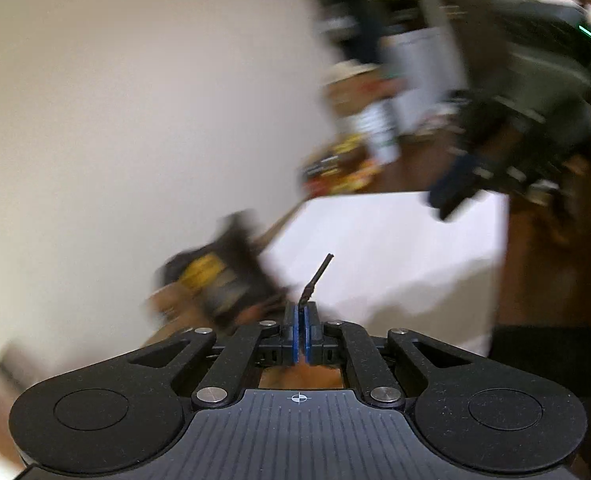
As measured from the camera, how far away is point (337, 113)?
2.012 m

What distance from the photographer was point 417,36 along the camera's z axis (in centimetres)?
197.4

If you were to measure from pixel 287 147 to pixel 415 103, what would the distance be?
1.164 metres

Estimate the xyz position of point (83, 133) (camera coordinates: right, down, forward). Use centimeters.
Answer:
(-101.9, -50.6, 108.4)

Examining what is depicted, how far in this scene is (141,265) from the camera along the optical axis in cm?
140.6

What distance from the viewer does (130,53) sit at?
111.3cm

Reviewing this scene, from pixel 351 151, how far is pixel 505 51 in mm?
2392

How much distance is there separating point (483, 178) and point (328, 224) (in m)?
0.345

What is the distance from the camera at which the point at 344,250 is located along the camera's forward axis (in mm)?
432

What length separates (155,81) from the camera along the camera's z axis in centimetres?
124.3

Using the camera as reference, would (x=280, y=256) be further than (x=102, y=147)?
No

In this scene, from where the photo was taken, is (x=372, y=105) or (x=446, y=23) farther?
(x=446, y=23)

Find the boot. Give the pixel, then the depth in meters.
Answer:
[215, 281], 0.213 meters

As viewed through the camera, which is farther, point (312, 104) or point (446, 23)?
point (446, 23)

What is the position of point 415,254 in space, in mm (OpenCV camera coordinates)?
(154, 18, 362)

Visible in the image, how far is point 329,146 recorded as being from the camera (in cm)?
193.6

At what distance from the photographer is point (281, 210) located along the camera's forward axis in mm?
1894

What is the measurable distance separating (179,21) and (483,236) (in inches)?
67.70
